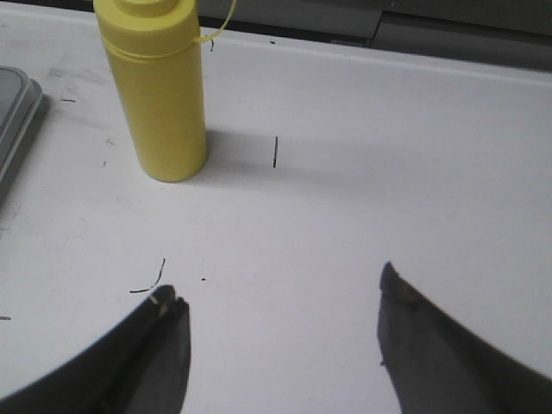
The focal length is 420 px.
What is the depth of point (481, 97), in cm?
48.4
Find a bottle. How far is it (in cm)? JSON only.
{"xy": [150, 38], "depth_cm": 25.2}
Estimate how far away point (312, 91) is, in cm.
46.2
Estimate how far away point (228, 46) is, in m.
0.484
